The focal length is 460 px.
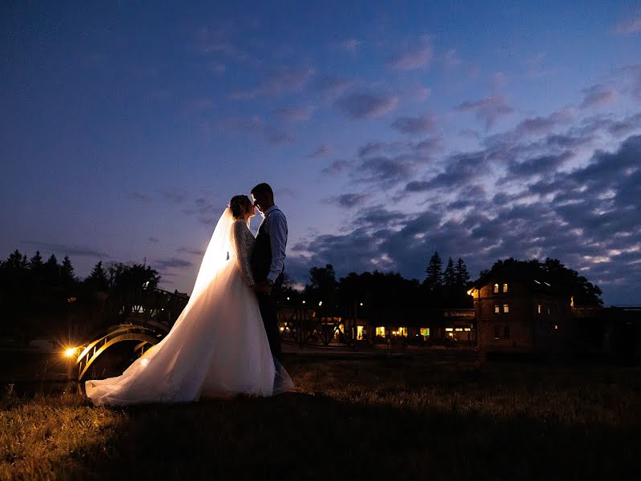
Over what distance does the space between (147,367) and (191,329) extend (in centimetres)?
70

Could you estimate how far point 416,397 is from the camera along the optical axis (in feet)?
20.1

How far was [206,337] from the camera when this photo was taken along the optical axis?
6194 mm

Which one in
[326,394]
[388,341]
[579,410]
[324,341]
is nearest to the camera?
[579,410]

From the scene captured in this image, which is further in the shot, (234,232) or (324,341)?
(324,341)

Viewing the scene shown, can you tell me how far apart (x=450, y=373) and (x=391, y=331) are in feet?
199

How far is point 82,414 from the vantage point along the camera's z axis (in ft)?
16.4

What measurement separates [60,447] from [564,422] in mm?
4426

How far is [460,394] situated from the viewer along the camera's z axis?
6.71 meters

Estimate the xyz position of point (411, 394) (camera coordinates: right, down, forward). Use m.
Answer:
(1.32, 2.22, 6.69)

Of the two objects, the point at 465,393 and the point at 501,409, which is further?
the point at 465,393

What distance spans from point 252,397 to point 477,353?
4905cm

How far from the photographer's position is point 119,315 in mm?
12227

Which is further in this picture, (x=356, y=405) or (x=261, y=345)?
(x=261, y=345)

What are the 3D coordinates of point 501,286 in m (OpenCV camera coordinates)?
(21.54, 5.50, 54.85)

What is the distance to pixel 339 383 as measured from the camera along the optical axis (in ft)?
27.8

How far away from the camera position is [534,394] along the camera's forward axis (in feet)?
22.5

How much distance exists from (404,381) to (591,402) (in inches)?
145

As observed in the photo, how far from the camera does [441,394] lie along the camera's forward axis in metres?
6.94

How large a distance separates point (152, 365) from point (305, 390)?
2.49 m

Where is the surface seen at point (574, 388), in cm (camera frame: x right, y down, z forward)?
(435, 253, 785)

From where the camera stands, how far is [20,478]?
3026 millimetres

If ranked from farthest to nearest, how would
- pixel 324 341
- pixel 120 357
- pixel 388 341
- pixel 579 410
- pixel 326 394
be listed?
pixel 388 341, pixel 324 341, pixel 120 357, pixel 326 394, pixel 579 410
